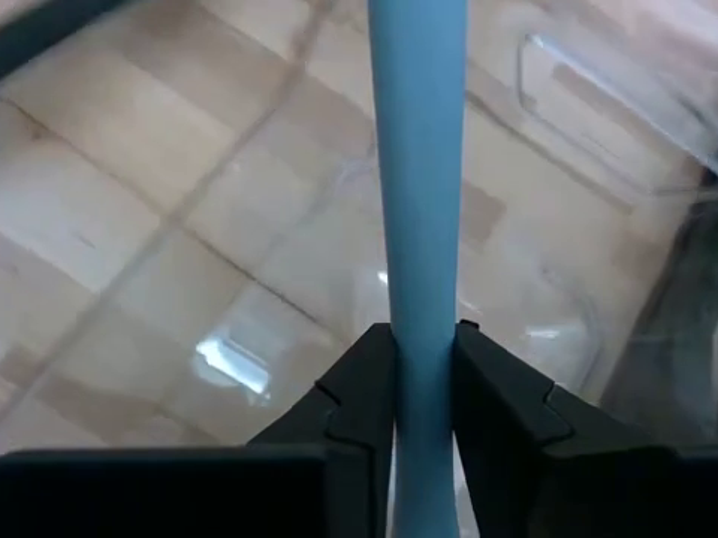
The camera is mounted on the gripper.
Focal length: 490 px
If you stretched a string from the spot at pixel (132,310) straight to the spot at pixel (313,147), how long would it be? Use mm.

105 millimeters

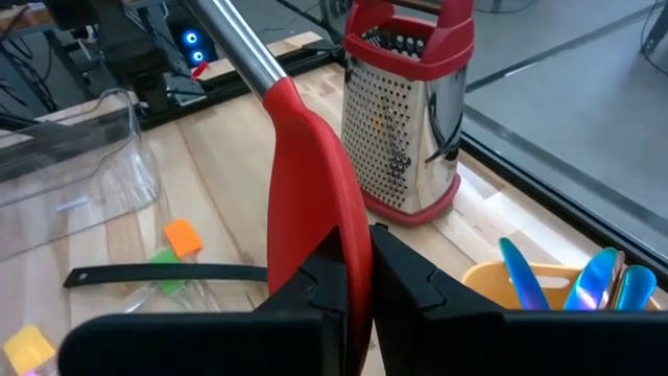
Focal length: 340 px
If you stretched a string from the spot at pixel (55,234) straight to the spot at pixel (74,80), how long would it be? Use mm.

2486 millimeters

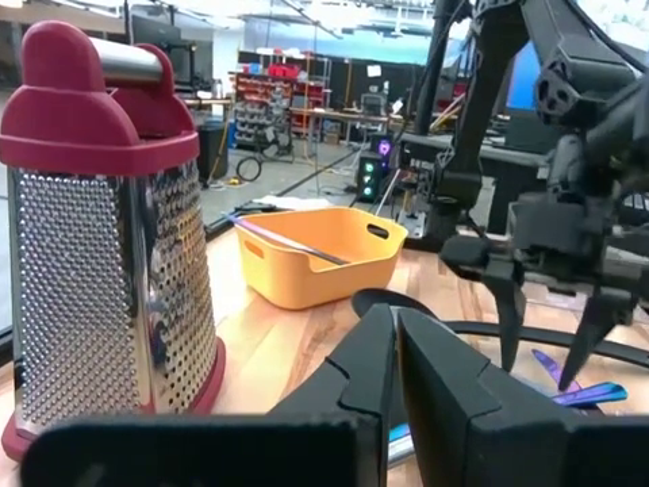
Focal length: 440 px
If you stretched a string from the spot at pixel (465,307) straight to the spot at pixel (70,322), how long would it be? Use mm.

446 millimeters

